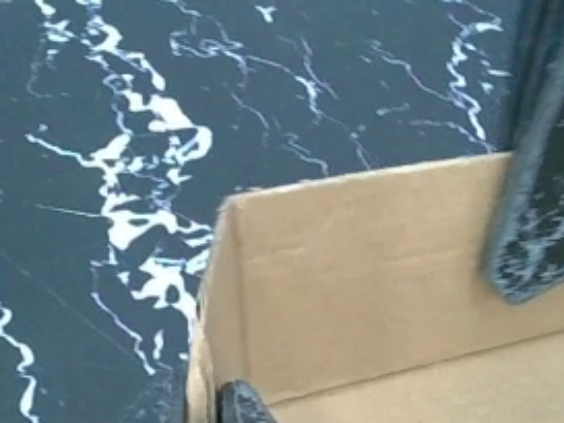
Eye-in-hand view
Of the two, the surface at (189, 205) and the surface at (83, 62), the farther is the surface at (83, 62).
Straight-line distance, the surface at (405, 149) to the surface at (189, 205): 0.091 m.
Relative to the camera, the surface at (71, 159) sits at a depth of 0.360 m.
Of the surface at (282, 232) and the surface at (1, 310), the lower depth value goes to the surface at (282, 232).
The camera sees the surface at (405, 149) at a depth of 0.336 m.
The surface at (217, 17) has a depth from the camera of 0.422 m.
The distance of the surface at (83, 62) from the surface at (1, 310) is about 0.157 m.
